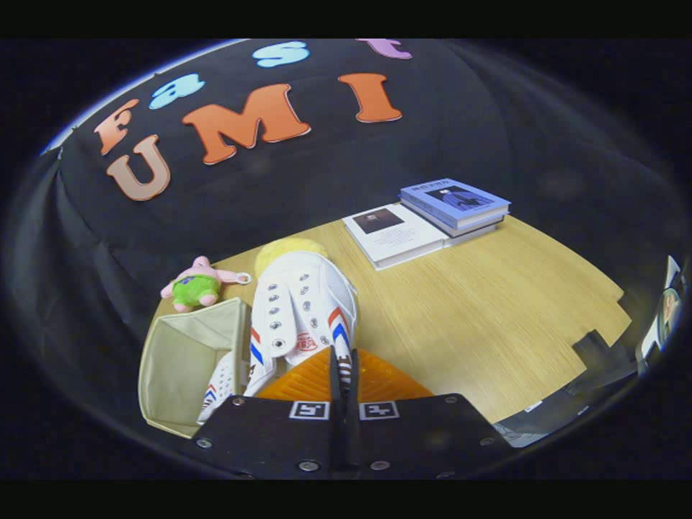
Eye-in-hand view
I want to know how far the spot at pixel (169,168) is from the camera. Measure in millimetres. 576 mm from the camera.
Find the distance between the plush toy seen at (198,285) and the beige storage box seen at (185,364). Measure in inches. roughly 9.7 in
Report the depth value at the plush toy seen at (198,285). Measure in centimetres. Roughly 48.2 cm from the viewpoint.
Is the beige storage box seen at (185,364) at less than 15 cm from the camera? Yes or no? No.
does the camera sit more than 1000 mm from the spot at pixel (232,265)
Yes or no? No.
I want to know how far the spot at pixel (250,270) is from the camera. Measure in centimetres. Somewhere near 62.5 cm.
